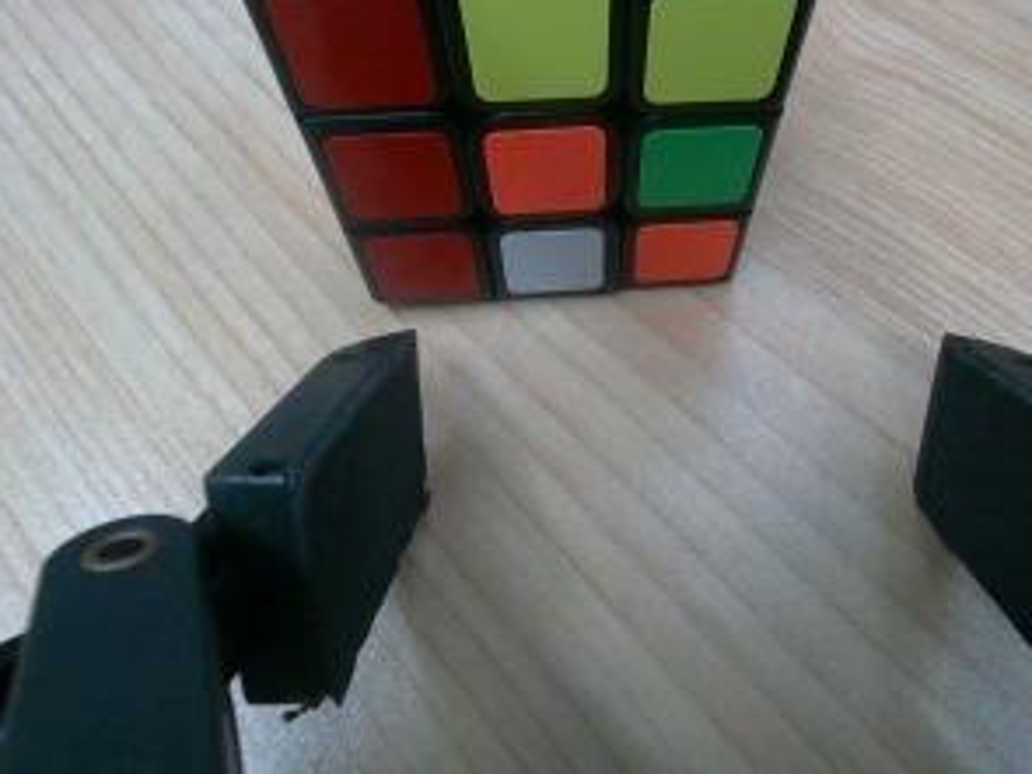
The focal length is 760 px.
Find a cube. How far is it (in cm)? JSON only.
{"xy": [533, 113], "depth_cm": 7.5}
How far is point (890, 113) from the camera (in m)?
0.138
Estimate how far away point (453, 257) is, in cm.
9.6
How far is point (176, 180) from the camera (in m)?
0.132
